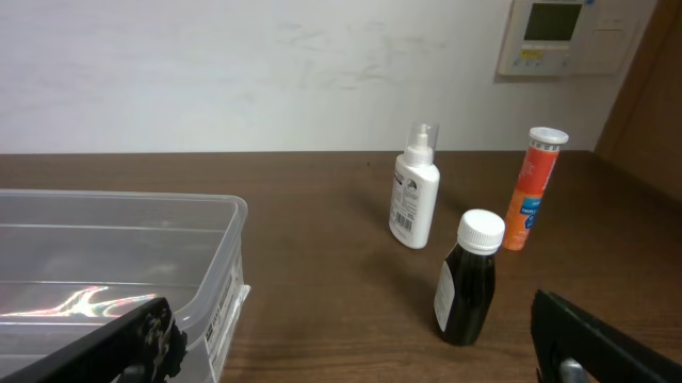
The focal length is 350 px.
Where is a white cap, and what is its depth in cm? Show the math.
Location: (481, 231)
Edges: (460, 225), (502, 239)
Size in the image = sqrt((502 - 460)**2 + (239 - 225)**2) = 44 px
True size ~ 2.9 cm
Depth = focal length * true size / size in the image = 350 * 2.9 / 44 = 23.1 cm
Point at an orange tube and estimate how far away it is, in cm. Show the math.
Location: (531, 189)
Edges: (504, 246), (551, 129)
Size in the image = sqrt((551 - 504)**2 + (246 - 129)**2) = 126 px
True size ~ 13.9 cm
Depth = focal length * true size / size in the image = 350 * 13.9 / 126 = 38.6 cm
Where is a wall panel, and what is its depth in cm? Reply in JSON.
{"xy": [566, 37], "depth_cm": 57.2}
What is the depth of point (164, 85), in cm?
55.2
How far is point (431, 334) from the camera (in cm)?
29.1
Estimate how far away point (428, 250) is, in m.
0.390
